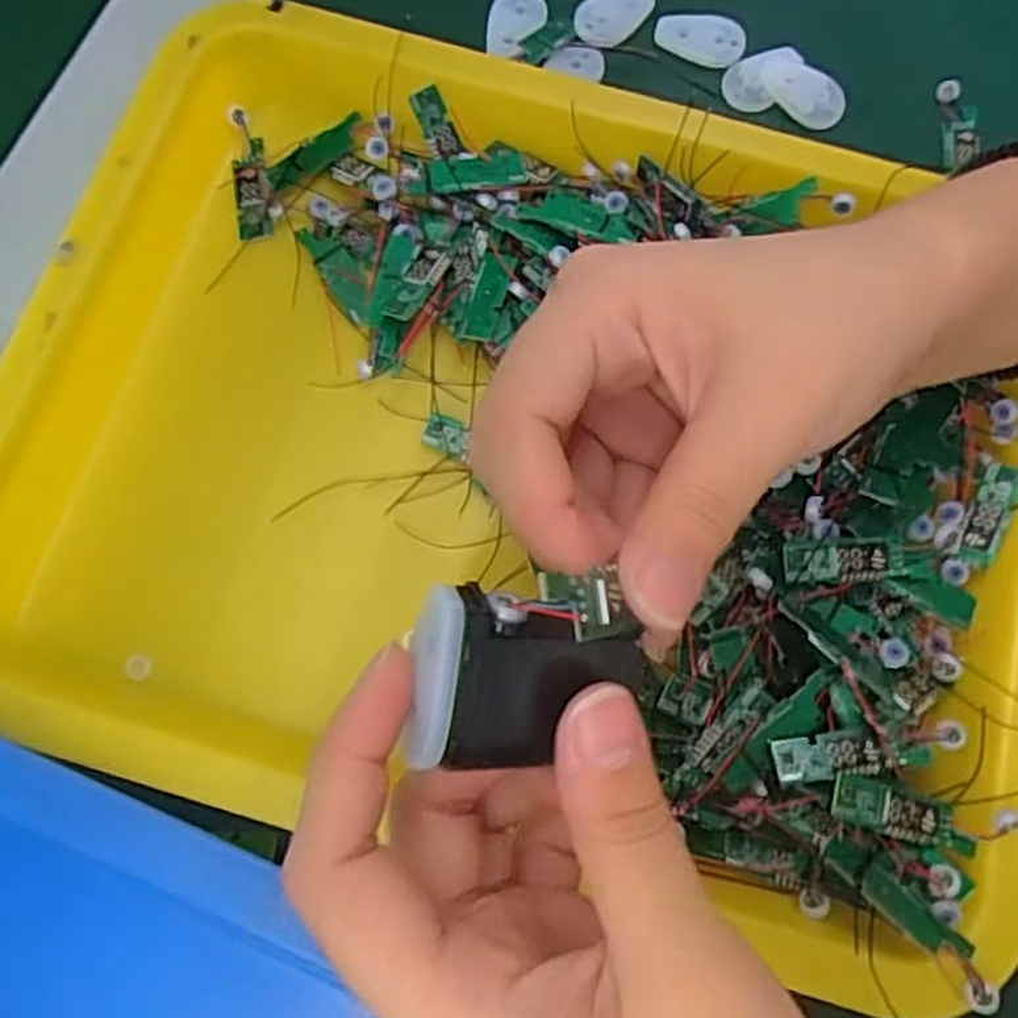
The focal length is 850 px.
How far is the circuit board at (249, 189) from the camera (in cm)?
31.5
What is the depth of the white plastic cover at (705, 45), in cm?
34.6
